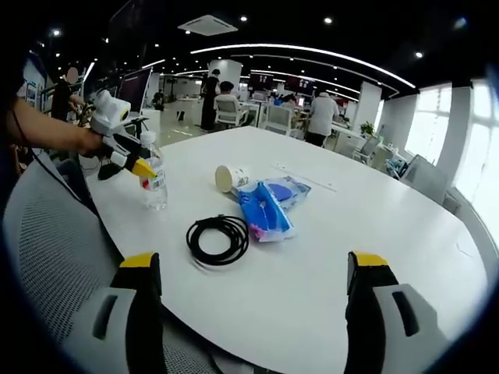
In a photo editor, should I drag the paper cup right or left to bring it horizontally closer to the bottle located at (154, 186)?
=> left
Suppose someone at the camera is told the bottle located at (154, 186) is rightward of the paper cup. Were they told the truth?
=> no
